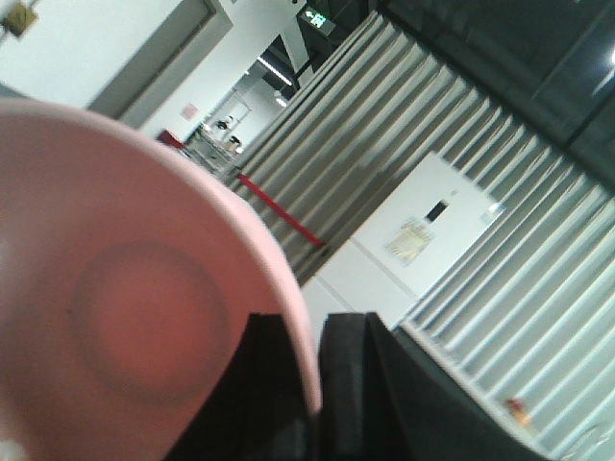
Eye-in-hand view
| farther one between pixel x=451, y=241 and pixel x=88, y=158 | pixel x=451, y=241 |
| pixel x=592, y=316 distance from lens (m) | 3.37 |
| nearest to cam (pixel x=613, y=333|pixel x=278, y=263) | pixel x=278, y=263 |
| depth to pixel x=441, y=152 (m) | 3.70 |
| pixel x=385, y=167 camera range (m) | 3.80 |
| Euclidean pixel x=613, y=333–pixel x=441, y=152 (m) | 1.76 |
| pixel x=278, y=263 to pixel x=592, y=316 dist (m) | 3.91 |
